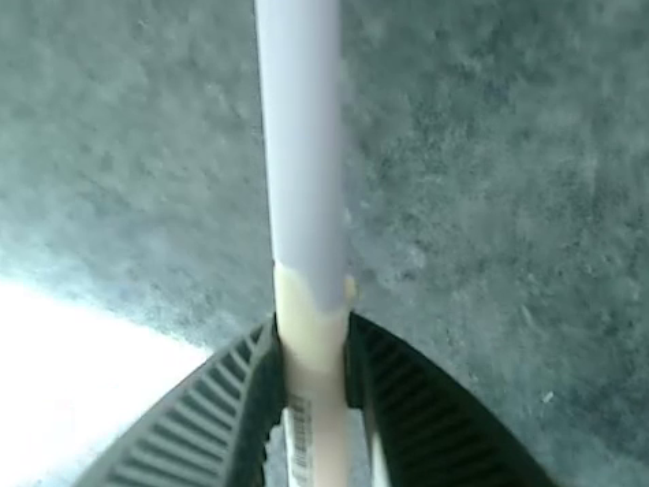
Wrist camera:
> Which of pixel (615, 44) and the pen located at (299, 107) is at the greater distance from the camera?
pixel (615, 44)
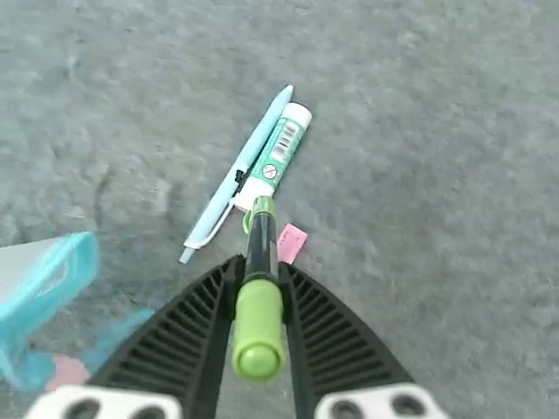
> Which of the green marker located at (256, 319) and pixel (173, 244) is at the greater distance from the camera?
pixel (173, 244)
